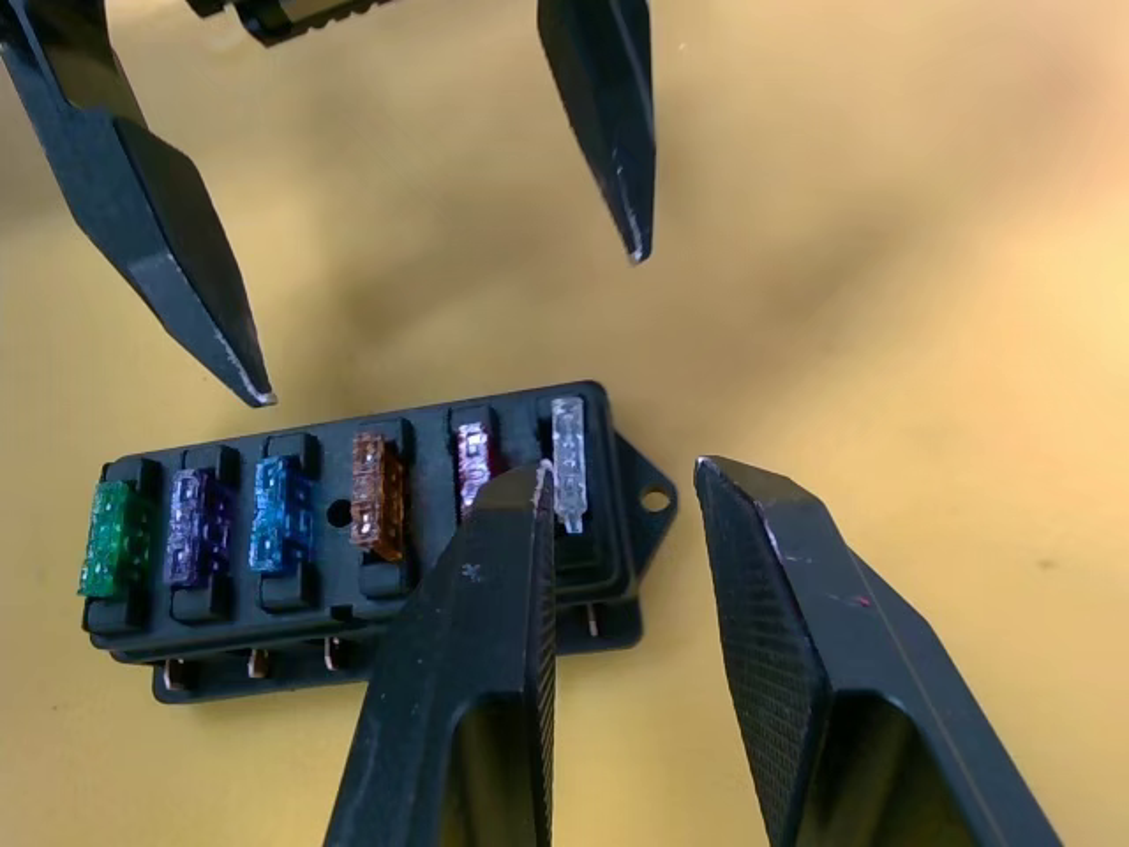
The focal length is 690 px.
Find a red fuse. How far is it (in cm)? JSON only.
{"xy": [378, 472], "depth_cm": 11.5}
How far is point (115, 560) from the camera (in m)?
0.12
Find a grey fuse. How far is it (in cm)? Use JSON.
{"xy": [570, 475], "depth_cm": 11.2}
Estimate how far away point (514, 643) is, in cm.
6.1
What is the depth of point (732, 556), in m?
0.08
